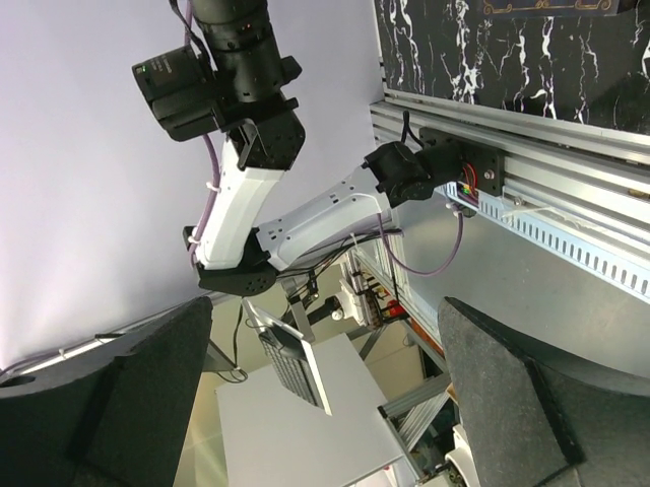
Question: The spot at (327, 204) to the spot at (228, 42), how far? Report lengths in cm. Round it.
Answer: roughly 28 cm

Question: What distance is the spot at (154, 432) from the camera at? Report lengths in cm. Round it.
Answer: 10 cm from the camera.

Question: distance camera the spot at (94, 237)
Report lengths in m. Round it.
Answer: It's about 0.78 m away.

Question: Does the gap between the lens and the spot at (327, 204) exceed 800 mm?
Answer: no

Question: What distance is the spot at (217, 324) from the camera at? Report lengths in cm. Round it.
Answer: 97 cm or so.

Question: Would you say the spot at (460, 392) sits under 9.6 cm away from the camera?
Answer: no

